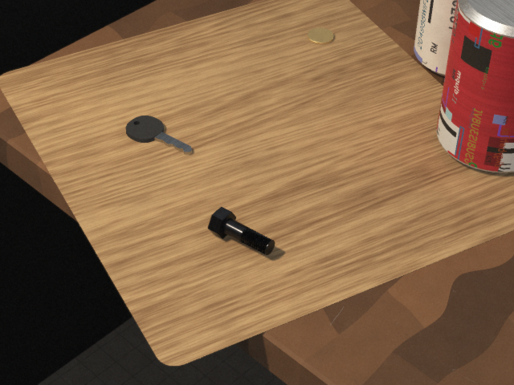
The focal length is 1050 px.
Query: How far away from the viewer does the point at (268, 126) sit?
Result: About 70.6cm from the camera.
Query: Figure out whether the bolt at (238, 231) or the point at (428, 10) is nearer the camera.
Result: It's the bolt at (238, 231).
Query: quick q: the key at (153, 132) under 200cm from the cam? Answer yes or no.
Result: yes
